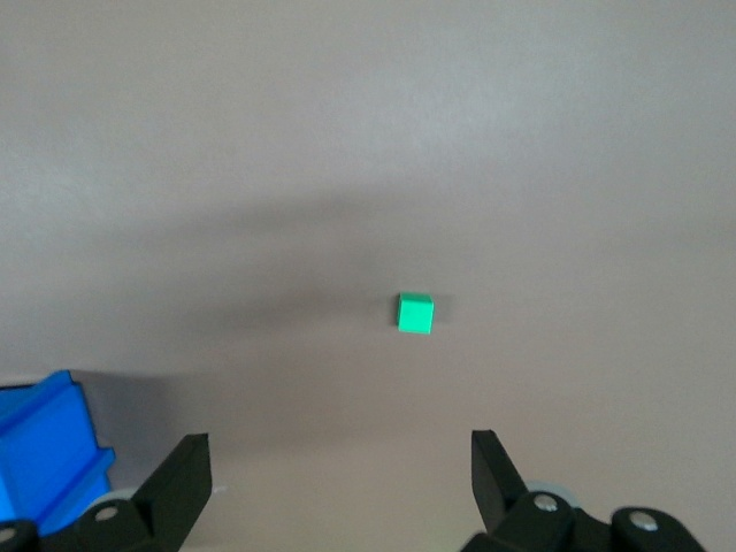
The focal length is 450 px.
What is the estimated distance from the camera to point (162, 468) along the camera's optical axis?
12.4 centimetres

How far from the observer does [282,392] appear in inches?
21.88

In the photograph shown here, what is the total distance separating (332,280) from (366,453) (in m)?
0.24

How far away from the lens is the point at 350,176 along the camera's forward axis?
0.48 meters

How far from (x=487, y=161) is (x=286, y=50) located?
234 millimetres

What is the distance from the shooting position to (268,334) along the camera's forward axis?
1.752ft

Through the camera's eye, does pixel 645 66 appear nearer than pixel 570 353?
Yes

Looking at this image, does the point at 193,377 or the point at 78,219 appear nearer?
the point at 78,219

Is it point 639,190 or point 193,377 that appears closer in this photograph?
point 639,190

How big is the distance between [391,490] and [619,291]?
1.252 ft

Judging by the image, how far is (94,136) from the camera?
18.64 inches

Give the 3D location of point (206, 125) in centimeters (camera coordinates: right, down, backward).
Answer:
(-17.4, -16.0, -46.8)

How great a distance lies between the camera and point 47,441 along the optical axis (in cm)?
48.9

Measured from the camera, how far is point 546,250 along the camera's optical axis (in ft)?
1.63

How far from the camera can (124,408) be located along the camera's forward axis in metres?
0.57

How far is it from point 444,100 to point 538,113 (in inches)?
3.86

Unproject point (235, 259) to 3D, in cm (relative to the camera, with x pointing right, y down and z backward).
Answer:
(-15.5, -2.1, -50.9)

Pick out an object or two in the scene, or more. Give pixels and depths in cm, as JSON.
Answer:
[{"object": "green cube", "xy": [414, 314], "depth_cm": 49.9}]
